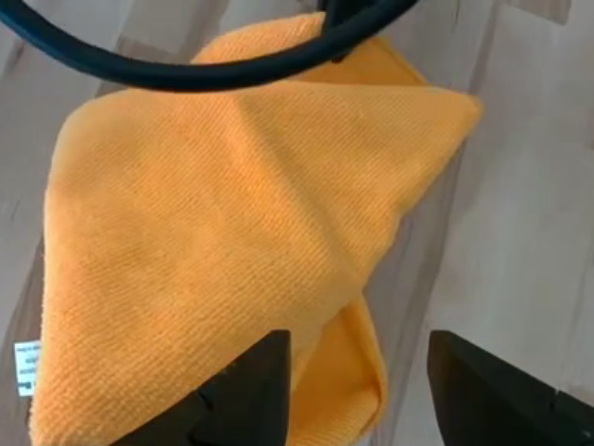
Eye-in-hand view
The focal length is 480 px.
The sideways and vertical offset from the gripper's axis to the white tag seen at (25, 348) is 0.15 meters to the left and 0.05 meters down.
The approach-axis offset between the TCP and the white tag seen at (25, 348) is 0.09 meters.
